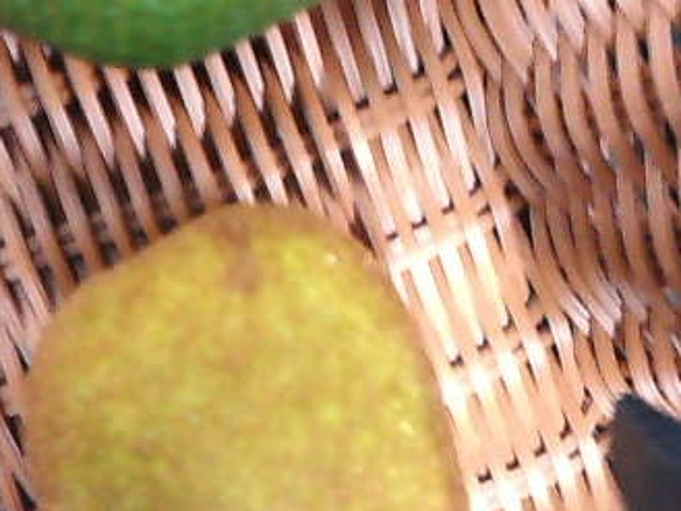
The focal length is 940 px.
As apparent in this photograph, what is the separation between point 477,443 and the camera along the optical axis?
16.5 centimetres

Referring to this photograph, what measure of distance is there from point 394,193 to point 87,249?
52 mm

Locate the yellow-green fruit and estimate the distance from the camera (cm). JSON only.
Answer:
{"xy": [253, 458], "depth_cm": 11.5}

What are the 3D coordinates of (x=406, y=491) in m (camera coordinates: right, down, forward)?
(0.008, 0.029, 0.120)

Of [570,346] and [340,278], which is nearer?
[340,278]

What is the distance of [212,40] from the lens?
116 millimetres

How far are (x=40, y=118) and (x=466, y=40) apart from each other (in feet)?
0.233

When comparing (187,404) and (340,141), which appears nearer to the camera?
(187,404)

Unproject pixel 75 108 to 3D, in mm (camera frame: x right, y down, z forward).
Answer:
(-44, -24, 152)

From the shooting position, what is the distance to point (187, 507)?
11.6 cm

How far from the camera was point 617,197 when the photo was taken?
5.39 inches

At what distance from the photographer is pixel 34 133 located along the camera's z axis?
150 millimetres

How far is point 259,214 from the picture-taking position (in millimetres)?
132

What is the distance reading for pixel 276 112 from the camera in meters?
0.152

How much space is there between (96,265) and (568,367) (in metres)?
0.081

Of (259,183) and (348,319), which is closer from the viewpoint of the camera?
(348,319)

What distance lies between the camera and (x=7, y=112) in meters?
0.149
